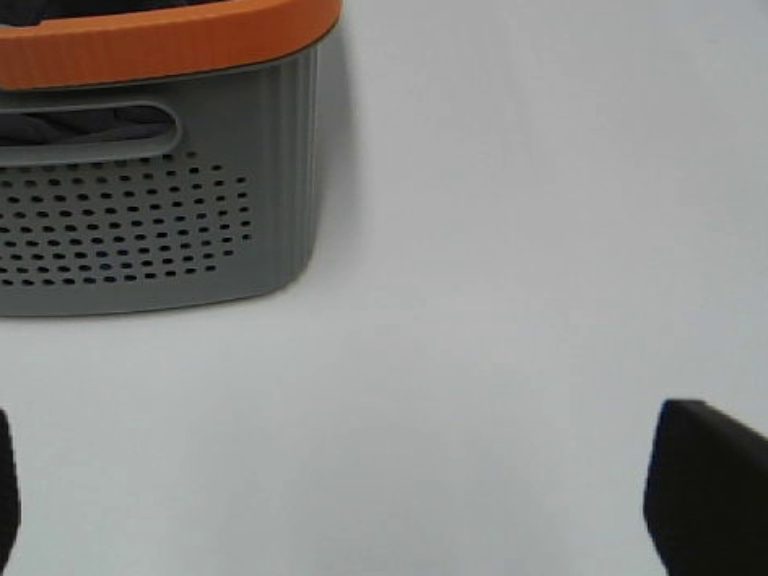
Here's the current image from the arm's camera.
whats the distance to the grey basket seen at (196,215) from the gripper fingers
27.7 cm
